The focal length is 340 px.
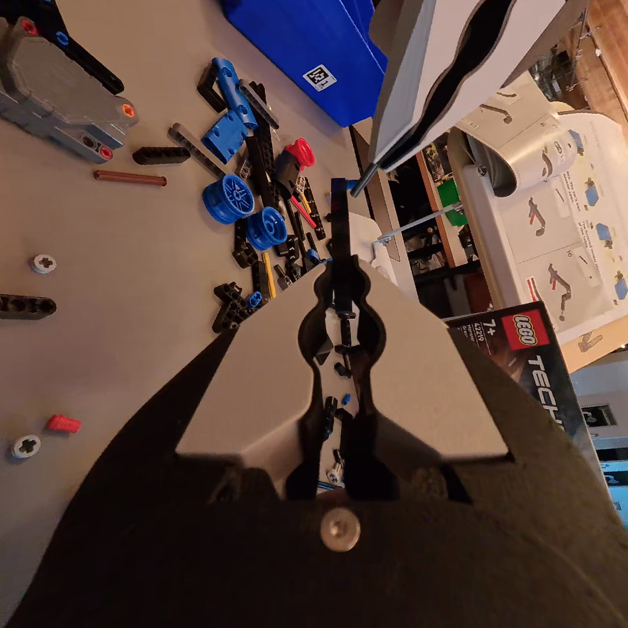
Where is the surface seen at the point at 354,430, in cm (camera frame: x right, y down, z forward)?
(3.9, 10.6, 31.3)

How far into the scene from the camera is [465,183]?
37.3 centimetres

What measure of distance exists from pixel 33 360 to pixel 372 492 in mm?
258

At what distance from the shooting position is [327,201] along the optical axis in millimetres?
423

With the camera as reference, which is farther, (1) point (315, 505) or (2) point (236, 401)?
(2) point (236, 401)

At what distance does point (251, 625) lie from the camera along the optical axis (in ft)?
0.143

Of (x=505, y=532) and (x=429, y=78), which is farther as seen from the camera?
(x=429, y=78)

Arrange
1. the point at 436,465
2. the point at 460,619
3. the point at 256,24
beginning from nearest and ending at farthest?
the point at 460,619 → the point at 436,465 → the point at 256,24

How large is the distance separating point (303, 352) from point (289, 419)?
0.022 m

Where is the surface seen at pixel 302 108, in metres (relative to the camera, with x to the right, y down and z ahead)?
(-0.014, -0.269, 0.429)

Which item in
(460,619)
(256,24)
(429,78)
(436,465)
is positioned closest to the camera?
(460,619)

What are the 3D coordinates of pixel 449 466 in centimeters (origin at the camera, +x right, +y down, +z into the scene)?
(2.5, 2.8, 6.2)

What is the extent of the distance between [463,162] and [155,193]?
0.335 metres

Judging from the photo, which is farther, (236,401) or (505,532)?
(236,401)

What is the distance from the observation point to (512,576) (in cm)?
4.5

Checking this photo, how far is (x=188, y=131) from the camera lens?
24.4 cm

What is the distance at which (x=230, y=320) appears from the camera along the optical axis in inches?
8.87

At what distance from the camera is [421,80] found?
130 millimetres

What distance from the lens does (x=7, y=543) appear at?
0.127 metres

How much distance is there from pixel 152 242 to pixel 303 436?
6.71 inches

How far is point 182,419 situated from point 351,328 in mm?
324

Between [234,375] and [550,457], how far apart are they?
0.067m

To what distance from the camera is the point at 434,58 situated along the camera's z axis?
126 millimetres
